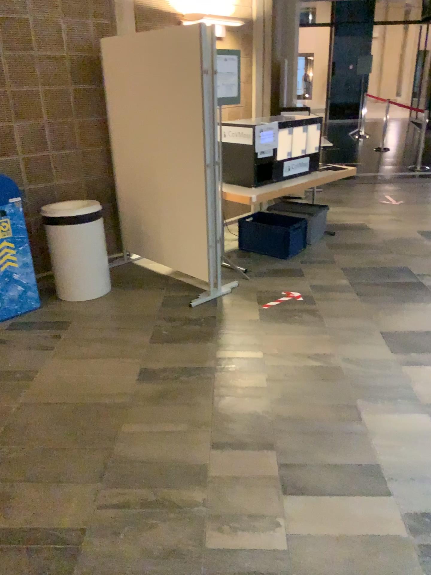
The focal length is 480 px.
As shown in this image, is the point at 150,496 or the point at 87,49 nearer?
the point at 150,496

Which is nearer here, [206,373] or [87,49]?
[206,373]

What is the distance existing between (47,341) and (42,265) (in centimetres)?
108

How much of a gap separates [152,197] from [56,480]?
2.47m

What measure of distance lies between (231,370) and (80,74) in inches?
111

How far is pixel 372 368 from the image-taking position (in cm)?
281

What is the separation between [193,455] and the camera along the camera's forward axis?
85.9 inches

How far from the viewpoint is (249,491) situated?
6.48ft

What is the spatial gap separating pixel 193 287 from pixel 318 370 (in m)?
1.51

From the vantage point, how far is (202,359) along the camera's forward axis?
296 centimetres

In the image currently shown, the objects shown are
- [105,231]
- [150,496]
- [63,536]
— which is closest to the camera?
[63,536]

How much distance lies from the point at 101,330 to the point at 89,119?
194cm

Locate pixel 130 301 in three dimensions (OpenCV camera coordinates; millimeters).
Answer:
(-674, 158, 3805)

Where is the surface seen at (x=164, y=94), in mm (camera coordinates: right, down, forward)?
(-372, -1371, 3498)

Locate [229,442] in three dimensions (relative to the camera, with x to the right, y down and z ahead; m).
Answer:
(0.07, 0.76, 2.25)

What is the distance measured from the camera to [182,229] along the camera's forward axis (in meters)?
3.80

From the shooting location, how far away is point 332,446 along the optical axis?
7.23 ft

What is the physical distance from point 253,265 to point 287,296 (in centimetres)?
75

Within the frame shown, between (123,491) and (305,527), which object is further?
(123,491)

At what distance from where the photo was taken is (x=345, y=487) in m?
1.98

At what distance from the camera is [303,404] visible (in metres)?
2.51

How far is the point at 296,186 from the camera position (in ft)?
14.6

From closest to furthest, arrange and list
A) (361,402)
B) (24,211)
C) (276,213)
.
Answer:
(361,402) < (24,211) < (276,213)
